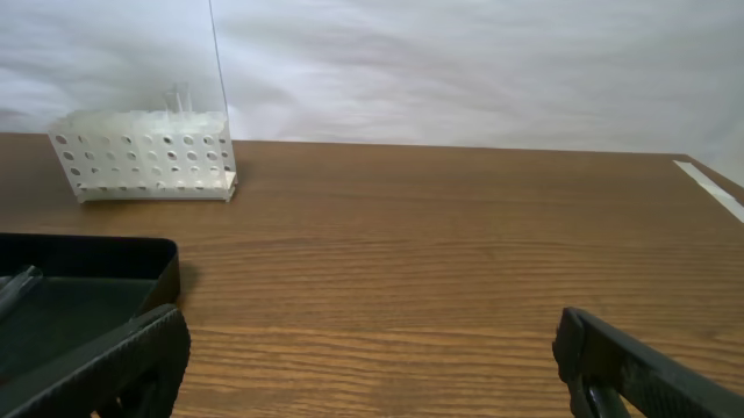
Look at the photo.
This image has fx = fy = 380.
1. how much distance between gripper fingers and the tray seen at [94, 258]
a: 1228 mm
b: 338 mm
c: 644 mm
b
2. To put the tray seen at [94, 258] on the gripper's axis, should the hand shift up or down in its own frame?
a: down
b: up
a
